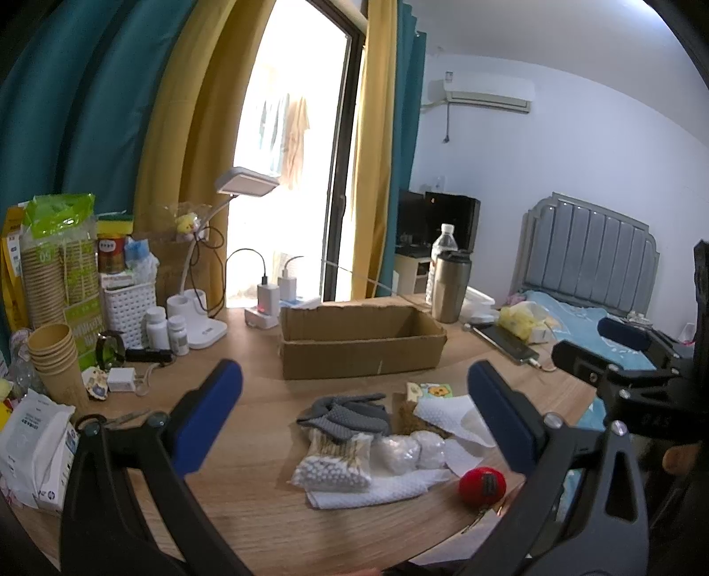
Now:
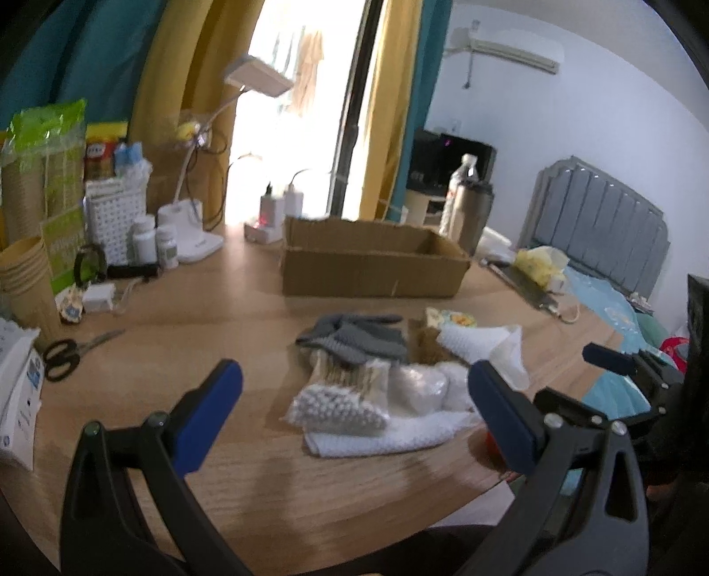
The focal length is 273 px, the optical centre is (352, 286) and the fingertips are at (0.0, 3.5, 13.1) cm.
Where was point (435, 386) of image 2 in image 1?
[408, 453]
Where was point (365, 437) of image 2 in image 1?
[354, 493]
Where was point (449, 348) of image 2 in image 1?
[424, 419]
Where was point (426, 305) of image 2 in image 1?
[407, 380]
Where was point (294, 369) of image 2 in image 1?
[297, 443]
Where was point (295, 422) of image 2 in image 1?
[298, 484]
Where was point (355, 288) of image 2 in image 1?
[346, 370]
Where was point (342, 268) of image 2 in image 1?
[332, 357]
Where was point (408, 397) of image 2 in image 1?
[387, 462]
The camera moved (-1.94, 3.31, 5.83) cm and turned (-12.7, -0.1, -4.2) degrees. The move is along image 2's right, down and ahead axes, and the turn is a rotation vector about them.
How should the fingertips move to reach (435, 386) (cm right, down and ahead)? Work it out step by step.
In image 1: (408, 453)
Lens distortion: noticeable, but triangulation still works here
Without the rotation = (408, 453) rotated by (12.7, 0.1, 4.2) degrees = (394, 382)
Shift in x = 394 - 435 = -41 px
Pixels from centre = 394 - 352 = 42 px
Depth = (focal length × move right - pixels from centre × move ahead) / shift = (273 × (-1.94) - 42 × 5.83) / (-41) = (-529.62 - 244.86) / (-41) = -774.48 / (-41) = 18.9 cm
Right of the camera ≈ 6.3 cm
Down from the camera ≈ 7.6 cm
From the fingertips = (right, down, depth) - fingertips = (6.3, 7.6, 18.9) - (0.0, 3.5, 13.1) = (6.3, 4.1, 5.8) cm
Between the fingers? no
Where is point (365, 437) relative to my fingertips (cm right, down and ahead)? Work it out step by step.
In image 1: (354, 493)
Lens distortion: too large to triangulate
Depth ≈ 17.3 cm
Right of the camera ≈ 1.0 cm
Down from the camera ≈ 10.8 cm
From the fingertips = (right, down, depth) - fingertips = (1.0, 10.8, 17.3) - (0.0, 3.5, 13.1) = (1.0, 7.3, 4.2) cm
Between the fingers? no
